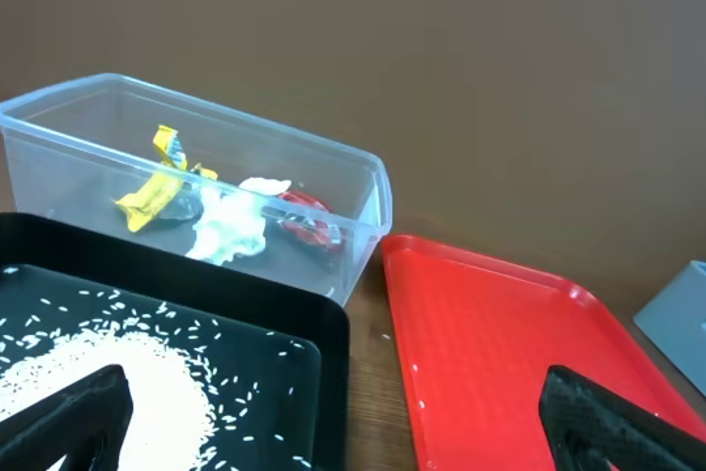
[request] How far sideways must you move the gripper to be aligned with the black tray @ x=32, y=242? I need it in metres. Digits only. Positive means left.
[reply] +0.23
[request] how much further does the gripper need to advance to be level with the black tray
I need it in metres. Digits only.
[reply] 0.21
